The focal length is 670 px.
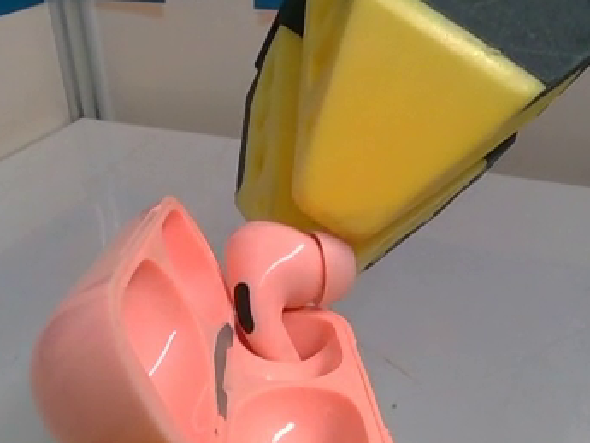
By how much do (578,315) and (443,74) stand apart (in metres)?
0.395

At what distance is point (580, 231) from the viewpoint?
55.4 centimetres

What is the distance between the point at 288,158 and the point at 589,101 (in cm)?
60.2

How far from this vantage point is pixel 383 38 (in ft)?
0.344

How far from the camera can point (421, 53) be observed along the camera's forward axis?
105 millimetres

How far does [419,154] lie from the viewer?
0.108 meters

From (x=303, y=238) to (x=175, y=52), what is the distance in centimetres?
73.9

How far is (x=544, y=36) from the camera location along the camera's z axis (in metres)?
0.116

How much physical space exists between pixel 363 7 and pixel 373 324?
0.360 metres

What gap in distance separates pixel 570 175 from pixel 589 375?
1.118 ft

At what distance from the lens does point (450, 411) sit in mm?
374

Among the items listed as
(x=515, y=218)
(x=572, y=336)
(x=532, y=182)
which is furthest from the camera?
(x=532, y=182)

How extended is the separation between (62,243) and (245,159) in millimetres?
434

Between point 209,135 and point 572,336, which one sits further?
point 209,135

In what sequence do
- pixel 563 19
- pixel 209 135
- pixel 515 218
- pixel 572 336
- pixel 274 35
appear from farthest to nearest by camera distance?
pixel 209 135 > pixel 515 218 > pixel 572 336 > pixel 274 35 > pixel 563 19

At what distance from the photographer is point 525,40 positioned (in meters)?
0.113

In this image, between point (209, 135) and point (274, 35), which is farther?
point (209, 135)

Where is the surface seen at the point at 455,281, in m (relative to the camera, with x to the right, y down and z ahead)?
(0.118, 0.044, 0.492)

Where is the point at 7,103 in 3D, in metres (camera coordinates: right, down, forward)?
(-0.320, -0.131, 0.756)

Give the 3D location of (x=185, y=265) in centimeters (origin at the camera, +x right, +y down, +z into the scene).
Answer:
(-1.6, 0.7, 9.8)

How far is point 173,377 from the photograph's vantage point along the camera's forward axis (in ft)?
0.244

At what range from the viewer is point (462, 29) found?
10.7cm

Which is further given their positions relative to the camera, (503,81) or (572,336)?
(572,336)
